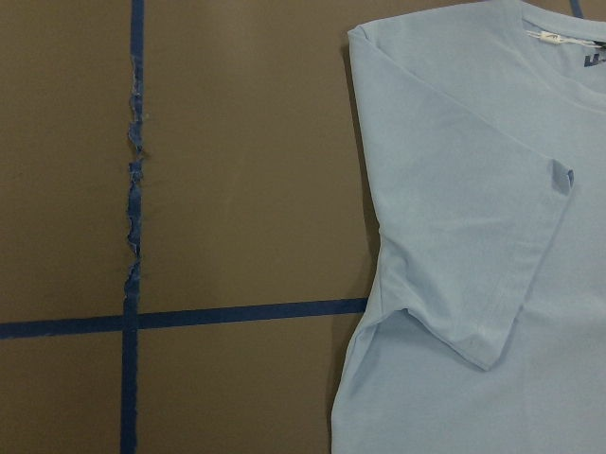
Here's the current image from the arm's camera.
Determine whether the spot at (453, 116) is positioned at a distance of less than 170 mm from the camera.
Nope
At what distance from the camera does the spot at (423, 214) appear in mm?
335 mm
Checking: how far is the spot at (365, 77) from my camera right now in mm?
362 mm
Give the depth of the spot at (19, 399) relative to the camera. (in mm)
266 mm
